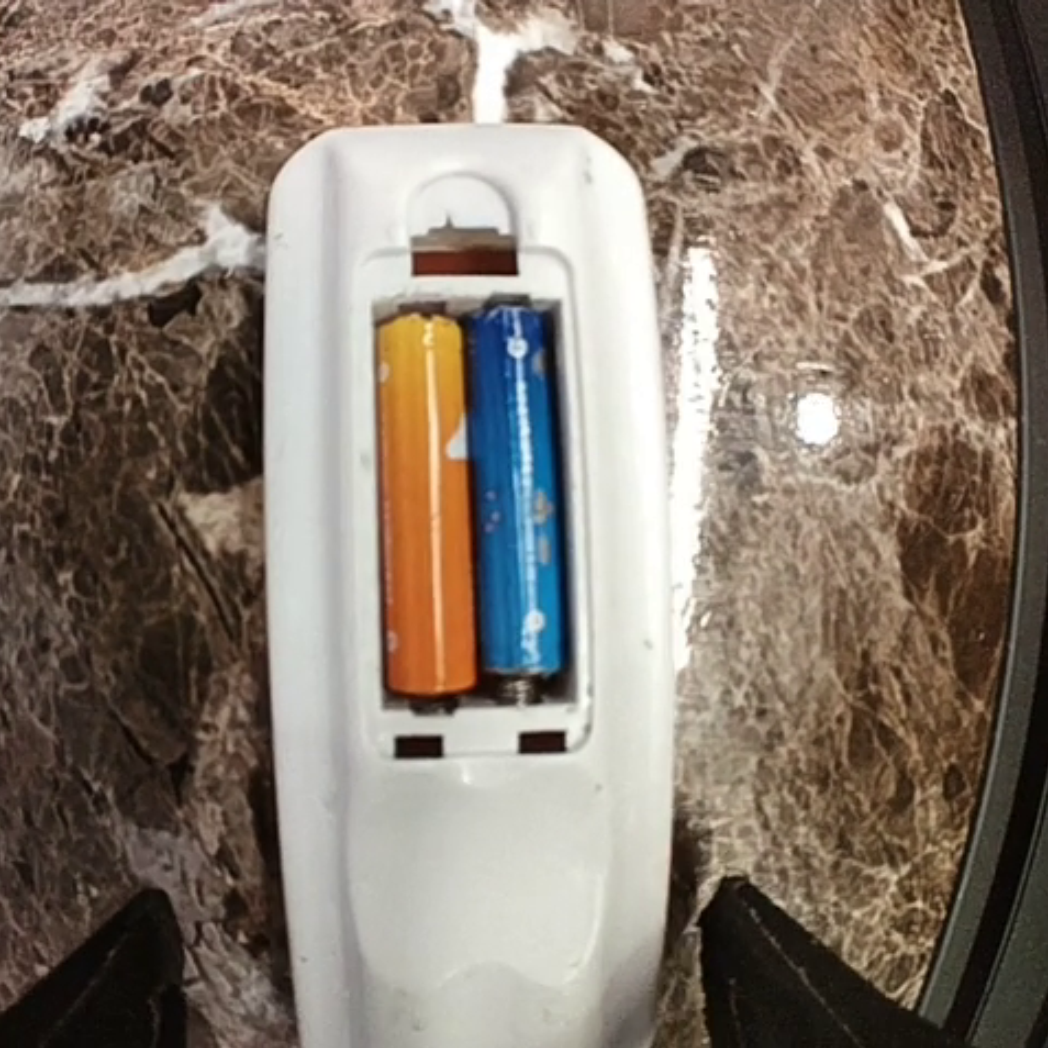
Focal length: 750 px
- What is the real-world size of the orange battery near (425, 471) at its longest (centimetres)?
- Approx. 4.2 cm.
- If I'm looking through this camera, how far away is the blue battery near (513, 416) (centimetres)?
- Approx. 8.2 cm.
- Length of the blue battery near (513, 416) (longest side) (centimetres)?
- Approx. 4.4 cm.
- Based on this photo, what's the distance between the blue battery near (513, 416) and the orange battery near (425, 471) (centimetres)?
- Approx. 1.1 cm.
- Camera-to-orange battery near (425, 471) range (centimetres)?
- Approx. 8.2 cm.
